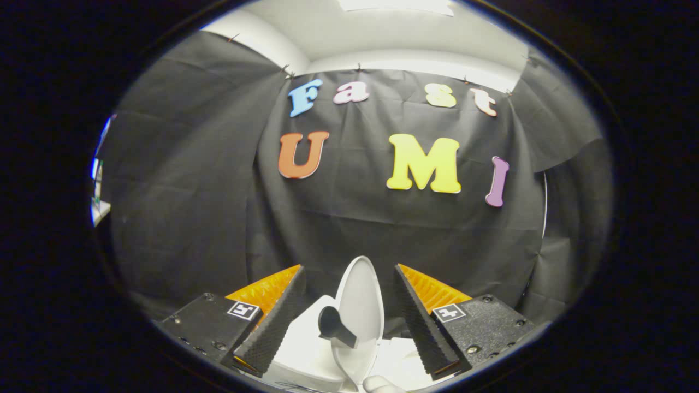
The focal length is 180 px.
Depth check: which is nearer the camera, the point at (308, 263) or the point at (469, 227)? the point at (469, 227)
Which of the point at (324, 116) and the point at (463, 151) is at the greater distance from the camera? the point at (324, 116)
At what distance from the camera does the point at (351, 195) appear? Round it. 95 cm
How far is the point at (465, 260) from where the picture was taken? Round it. 77 cm
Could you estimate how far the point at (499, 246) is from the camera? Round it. 71 cm
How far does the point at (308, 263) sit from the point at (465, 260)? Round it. 92 cm
